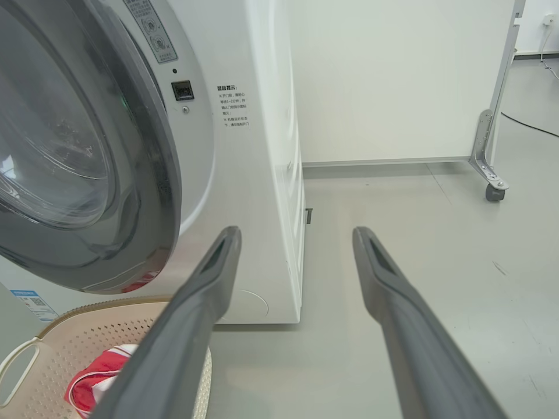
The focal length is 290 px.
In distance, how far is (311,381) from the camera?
0.454 meters

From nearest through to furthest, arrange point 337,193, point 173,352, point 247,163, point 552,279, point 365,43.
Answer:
point 173,352, point 247,163, point 552,279, point 365,43, point 337,193

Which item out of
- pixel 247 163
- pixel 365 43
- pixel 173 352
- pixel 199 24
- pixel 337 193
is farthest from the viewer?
pixel 337 193

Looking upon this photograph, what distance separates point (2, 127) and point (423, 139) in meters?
0.966

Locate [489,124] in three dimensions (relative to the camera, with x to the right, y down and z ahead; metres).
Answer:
(0.620, -0.251, 0.836)

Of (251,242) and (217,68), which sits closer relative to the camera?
(217,68)

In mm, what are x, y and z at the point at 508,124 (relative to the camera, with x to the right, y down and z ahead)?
(1045, -391, 1283)

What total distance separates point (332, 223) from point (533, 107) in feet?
4.586

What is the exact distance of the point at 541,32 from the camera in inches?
89.47

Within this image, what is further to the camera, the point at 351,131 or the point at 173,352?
the point at 351,131

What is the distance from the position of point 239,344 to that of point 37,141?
1.488 feet

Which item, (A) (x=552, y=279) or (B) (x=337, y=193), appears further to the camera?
(B) (x=337, y=193)

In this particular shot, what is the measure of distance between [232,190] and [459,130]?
80.4cm

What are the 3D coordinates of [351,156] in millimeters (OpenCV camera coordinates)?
(238, -175, 952)

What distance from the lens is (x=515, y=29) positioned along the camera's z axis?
0.702 metres

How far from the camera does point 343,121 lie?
890 mm

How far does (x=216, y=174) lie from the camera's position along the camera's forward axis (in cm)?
35.9

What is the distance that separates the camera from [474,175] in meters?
0.943

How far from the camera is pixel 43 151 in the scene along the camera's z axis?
398mm

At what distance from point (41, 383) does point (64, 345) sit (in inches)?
2.48

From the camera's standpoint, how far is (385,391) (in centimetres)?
42.4

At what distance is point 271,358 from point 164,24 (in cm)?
50.6

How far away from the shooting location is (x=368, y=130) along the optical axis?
89.5 centimetres
